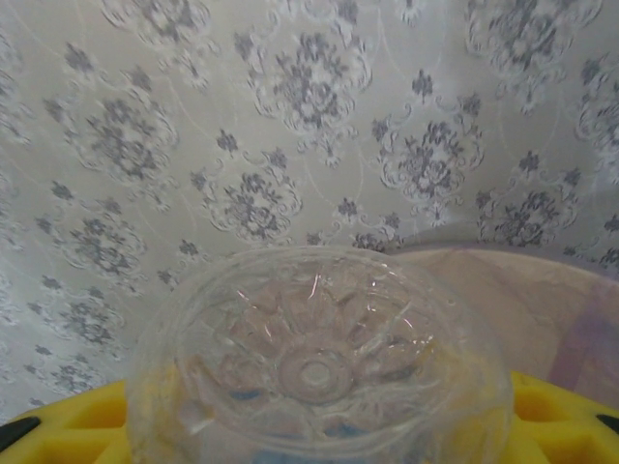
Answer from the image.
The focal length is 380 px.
* **farther of the spot at pixel column 98, row 106 and the spot at pixel column 474, row 377:** The spot at pixel column 98, row 106.
* **the spot at pixel column 375, row 203 / the spot at pixel column 474, row 377 distance:** 18 centimeters.
* **distance camera to the spot at pixel column 524, row 15:** 19 centimeters.
* **range to the spot at pixel column 456, row 379:** 7 centimeters.
* **viewer distance to the spot at pixel column 486, row 399:** 7 centimeters.
* **3D dist the spot at pixel column 456, row 379 to the spot at pixel column 524, row 15:** 19 centimeters.
